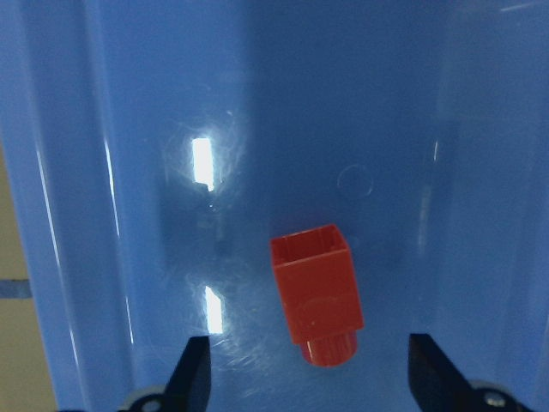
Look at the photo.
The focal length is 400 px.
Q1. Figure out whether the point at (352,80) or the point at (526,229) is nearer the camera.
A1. point at (352,80)

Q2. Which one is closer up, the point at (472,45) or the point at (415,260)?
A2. point at (472,45)

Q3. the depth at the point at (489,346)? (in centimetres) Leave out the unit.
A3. 21.7

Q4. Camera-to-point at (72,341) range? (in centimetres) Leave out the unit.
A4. 19.2

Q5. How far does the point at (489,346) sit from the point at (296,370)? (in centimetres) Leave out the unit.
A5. 10.7

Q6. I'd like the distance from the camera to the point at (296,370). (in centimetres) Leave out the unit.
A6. 20.9

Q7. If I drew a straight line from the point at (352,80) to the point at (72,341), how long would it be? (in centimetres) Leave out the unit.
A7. 17.9

